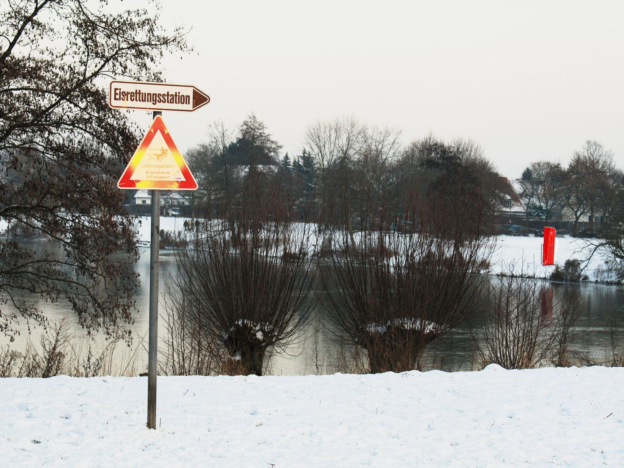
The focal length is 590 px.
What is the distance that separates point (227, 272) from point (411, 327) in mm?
4214

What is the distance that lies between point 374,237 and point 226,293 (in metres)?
3.55

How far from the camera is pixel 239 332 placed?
12.9 metres

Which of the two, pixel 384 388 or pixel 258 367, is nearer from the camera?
pixel 384 388

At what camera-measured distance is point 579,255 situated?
43.1 metres

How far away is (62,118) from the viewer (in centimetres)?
1180

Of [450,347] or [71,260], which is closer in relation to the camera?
[71,260]

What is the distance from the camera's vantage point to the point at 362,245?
13.6m

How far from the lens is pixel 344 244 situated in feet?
44.8

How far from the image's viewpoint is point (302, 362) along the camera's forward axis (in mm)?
15325

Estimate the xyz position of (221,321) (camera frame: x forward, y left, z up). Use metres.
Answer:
(13.14, 2.04, -1.97)

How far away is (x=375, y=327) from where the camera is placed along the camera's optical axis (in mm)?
13153

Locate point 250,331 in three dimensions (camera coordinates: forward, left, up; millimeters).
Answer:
(12828, 1338, -2125)

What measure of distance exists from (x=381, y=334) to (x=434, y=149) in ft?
113

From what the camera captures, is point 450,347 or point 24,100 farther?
point 450,347

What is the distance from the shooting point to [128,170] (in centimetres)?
471

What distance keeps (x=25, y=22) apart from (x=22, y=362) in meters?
7.06

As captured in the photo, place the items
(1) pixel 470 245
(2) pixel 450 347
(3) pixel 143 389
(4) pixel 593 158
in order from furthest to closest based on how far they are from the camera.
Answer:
(4) pixel 593 158, (2) pixel 450 347, (1) pixel 470 245, (3) pixel 143 389

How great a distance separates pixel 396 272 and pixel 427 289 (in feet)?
2.51

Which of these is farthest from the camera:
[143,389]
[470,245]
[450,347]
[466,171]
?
[466,171]

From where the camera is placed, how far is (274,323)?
13117 mm

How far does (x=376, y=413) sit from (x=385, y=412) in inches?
3.8

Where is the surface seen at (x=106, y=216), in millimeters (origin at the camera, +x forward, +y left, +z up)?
(11981, 4217, 353)
